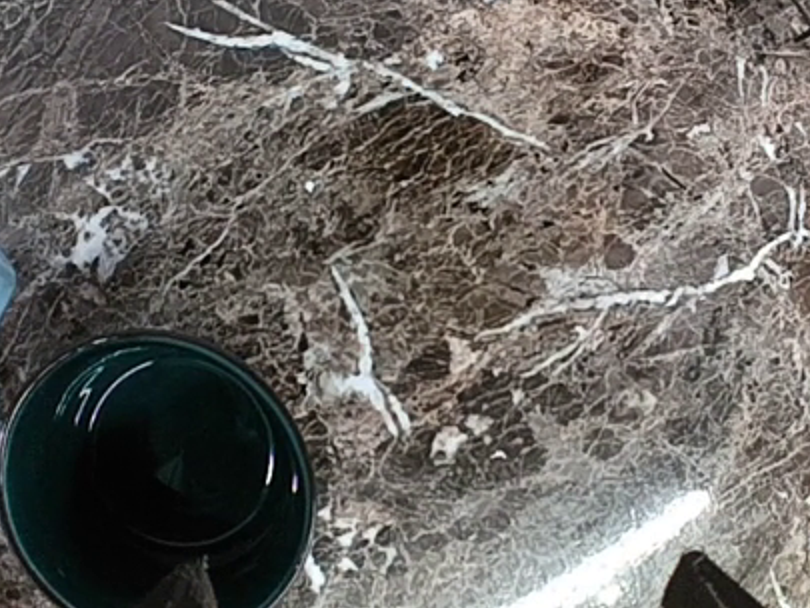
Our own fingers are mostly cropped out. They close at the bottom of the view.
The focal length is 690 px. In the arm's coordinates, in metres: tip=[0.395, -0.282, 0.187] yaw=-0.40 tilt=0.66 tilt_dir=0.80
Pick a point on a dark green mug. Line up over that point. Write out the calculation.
Dark green mug: pixel (153, 457)
Spot straight below the gripper: (322, 457)
Error right in the image ≈ -0.065 m
Error up in the image ≈ 0.001 m
Image right, in the arm's axes = (cos(yaw), sin(yaw)) = (cos(-0.40), sin(-0.40)) = (0.921, -0.389)
Image up, in the arm's axes = (-sin(yaw), cos(yaw)) = (0.389, 0.921)
Move = error right · image right + error up · image up = -0.065 · (0.921, -0.389) + 0.001 · (0.389, 0.921) = (-0.059, 0.026) m
New position = tip + move = (0.395, -0.282) + (-0.059, 0.026) = (0.336, -0.256) m
Distance to move = √((-0.059)² + 0.026²) = 0.064 m
Already lined up (within 0.02 m)? 0.064 ≥ 0.02, so no
